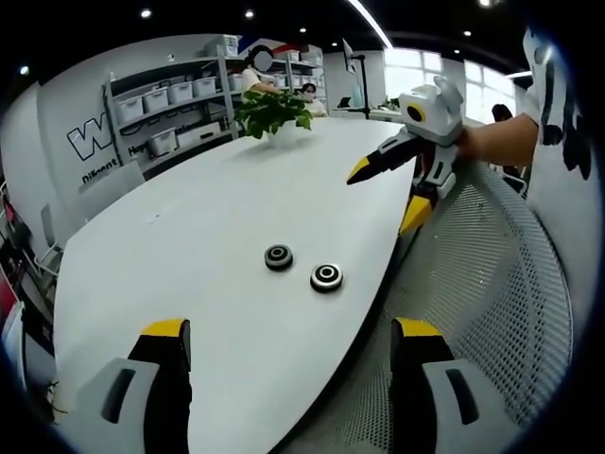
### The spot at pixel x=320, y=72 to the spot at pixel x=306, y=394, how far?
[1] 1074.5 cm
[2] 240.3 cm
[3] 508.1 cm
[3]

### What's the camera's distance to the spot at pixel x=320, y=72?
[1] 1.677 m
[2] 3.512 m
[2]

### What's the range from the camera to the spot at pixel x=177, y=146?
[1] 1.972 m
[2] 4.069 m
[1]

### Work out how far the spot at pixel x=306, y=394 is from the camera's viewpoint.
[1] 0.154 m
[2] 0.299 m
[1]

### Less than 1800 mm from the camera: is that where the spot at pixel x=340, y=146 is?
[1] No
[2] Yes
[2]

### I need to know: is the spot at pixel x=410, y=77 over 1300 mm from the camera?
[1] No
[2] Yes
[2]

